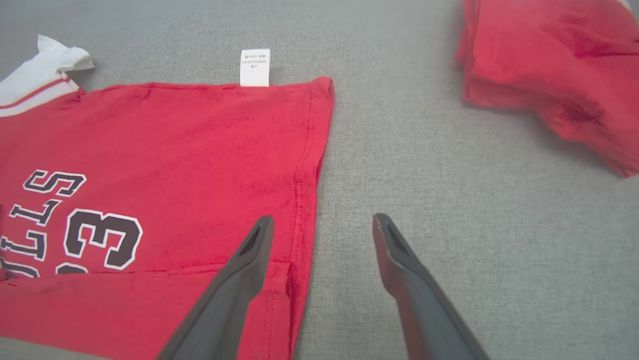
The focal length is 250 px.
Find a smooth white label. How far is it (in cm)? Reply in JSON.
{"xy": [256, 58], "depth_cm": 21.0}
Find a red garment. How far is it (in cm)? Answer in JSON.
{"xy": [549, 50], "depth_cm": 15.9}
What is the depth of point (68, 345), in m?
0.175
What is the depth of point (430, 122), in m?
0.198
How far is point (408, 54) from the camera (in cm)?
22.4
